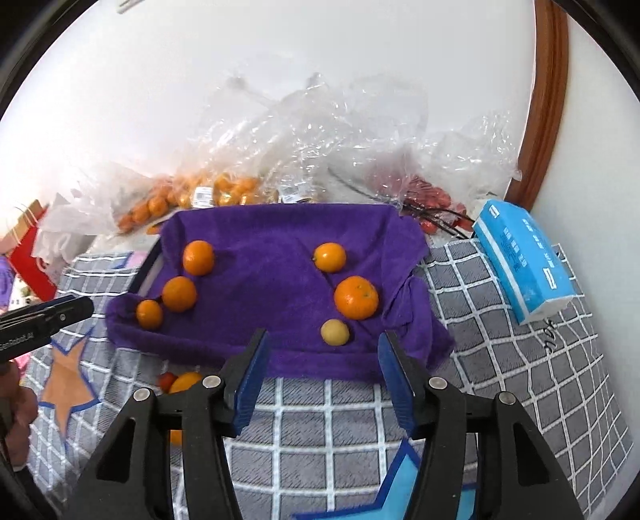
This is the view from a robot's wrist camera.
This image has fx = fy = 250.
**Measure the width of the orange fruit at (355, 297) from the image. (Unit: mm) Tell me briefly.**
Around 40 mm across.

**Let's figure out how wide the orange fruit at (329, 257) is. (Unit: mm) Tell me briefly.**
About 36 mm.

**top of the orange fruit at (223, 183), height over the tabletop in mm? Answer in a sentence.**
Its top is 39 mm up.

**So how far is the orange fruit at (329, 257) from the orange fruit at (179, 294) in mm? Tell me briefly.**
Roughly 167 mm.

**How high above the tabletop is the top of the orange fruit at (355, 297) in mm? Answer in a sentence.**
Its top is 31 mm up.

